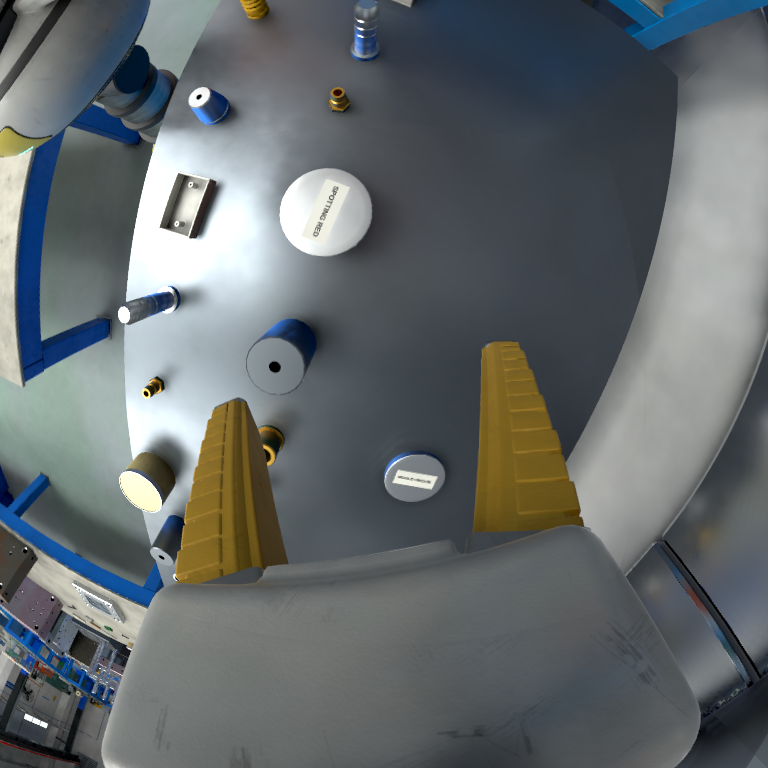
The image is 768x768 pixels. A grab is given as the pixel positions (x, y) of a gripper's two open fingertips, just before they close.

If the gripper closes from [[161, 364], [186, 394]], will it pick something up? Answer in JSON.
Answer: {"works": false, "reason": "misses"}

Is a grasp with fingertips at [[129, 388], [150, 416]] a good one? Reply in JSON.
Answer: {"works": false, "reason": "misses"}

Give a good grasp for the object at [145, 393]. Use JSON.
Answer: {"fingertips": [[139, 392], [175, 376]]}

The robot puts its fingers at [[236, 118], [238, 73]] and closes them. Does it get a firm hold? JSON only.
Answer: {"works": false, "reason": "slips"}

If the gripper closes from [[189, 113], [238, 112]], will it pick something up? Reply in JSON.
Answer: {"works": true}

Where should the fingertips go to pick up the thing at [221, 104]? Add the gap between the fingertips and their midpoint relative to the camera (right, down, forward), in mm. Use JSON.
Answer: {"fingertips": [[195, 129], [234, 91]], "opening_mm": 52, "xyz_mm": [-161, -259, 209]}

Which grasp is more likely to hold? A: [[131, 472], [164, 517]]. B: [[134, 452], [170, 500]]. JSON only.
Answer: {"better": "B", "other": "finger_hits_object"}

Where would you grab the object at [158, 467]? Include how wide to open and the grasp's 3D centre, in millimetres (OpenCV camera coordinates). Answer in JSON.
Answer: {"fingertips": [[126, 456], [175, 499]], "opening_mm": 89, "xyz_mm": [-311, 126, 354]}

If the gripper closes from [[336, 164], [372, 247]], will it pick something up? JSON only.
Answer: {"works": true}

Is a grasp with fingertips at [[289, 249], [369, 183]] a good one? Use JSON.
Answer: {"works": true}

